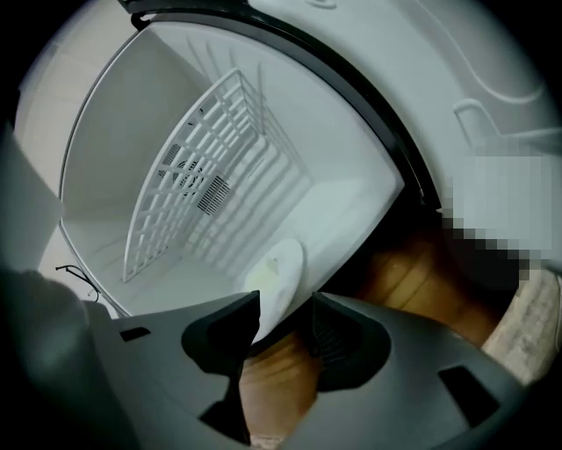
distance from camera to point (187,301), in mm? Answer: Approximately 207 mm
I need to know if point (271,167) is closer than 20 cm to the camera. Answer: Nope
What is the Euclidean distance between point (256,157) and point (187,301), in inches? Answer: Approximately 12.8 in
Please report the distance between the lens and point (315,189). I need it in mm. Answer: Approximately 267 mm
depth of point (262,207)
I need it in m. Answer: Approximately 0.289 m
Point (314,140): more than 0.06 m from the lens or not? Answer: Yep
